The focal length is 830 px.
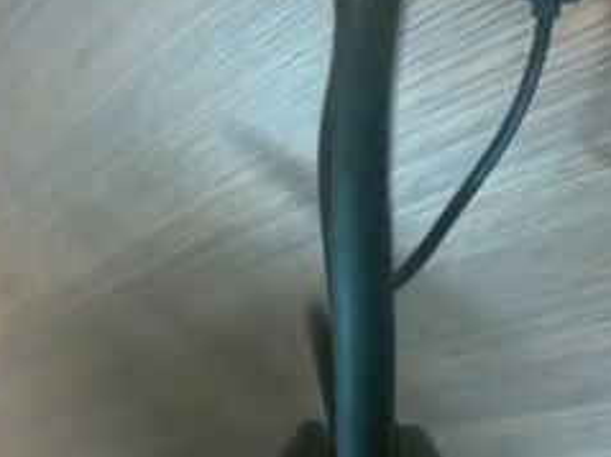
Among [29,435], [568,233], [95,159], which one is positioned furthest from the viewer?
[29,435]

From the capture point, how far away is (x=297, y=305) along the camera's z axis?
0.868ft

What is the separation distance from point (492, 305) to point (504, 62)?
2.57 inches

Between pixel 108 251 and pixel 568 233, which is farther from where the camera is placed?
pixel 108 251

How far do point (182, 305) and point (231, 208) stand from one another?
4.8 centimetres

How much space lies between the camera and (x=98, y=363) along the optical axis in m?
0.342

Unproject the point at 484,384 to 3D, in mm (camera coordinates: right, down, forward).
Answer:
(50, 43, 229)

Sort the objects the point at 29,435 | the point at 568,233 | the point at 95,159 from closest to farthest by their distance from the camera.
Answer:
1. the point at 568,233
2. the point at 95,159
3. the point at 29,435

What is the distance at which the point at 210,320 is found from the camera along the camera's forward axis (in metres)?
0.292

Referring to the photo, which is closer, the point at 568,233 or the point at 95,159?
the point at 568,233

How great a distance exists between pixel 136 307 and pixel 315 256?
9.3 cm

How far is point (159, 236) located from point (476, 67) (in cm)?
13.9

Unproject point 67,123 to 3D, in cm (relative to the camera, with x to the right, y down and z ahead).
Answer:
(-8.7, -3.9, 31.1)

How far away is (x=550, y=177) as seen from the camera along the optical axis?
199 mm

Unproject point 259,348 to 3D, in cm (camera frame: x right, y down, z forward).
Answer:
(-1.4, 3.9, 28.2)

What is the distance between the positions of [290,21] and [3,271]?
0.197 m

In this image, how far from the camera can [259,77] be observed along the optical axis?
0.811 feet

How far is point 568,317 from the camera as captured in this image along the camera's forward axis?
8.17 inches

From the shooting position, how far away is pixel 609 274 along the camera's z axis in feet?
0.647

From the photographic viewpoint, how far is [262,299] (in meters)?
0.274

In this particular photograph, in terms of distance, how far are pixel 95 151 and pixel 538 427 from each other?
0.590 feet

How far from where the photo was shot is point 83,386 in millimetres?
354

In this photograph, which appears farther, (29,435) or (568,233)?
(29,435)
